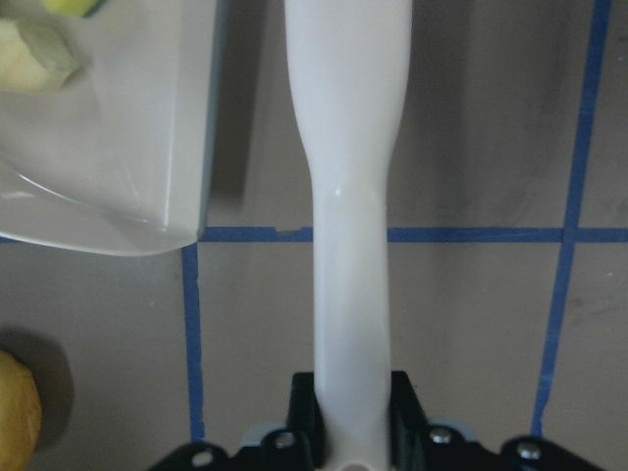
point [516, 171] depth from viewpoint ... 11.2 inches
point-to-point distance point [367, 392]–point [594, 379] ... 10.7 inches
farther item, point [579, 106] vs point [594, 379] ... point [594, 379]
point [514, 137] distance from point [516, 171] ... 0.8 inches
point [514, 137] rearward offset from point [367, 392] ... 5.8 inches
